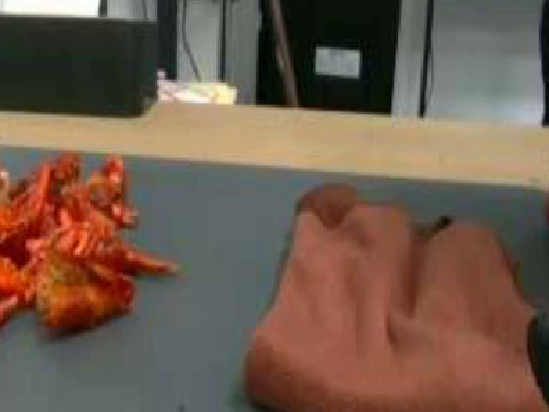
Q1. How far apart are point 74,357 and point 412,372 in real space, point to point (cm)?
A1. 14.8

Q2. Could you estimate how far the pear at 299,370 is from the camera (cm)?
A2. No pear in view.

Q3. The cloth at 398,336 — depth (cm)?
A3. 30.0

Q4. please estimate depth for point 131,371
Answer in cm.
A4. 29.2

